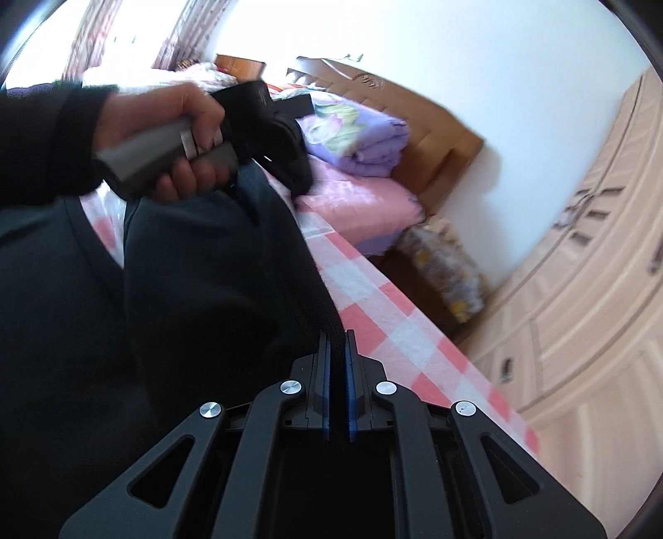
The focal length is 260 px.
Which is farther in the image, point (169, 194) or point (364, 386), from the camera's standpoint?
point (169, 194)

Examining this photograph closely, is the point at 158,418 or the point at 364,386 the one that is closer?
the point at 364,386

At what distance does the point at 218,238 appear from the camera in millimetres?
200

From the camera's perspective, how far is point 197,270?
17.4 cm

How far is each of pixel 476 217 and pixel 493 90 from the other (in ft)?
2.881

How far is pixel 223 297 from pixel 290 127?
0.138 meters

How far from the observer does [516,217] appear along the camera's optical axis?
1.222 m

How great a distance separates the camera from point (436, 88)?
4.139 feet

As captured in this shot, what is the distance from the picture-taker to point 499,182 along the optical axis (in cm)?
123.3

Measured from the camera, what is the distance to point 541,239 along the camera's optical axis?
3.627 feet

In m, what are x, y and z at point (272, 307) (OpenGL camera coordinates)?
(-0.041, -0.022, -0.168)

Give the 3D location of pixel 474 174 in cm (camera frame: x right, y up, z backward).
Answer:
(87.2, 62.0, -131.4)

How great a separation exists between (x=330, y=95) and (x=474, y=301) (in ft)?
4.244

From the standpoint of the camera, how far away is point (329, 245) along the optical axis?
355 millimetres

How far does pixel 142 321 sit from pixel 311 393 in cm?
12.6

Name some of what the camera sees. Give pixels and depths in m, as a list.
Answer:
- pink-and-white checked cloth [385, 328]: 0.284 m
- black pants [187, 290]: 0.155 m
- folded purple quilt [356, 137]: 0.999 m

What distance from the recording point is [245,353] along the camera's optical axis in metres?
0.144

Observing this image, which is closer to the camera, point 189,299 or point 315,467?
point 315,467
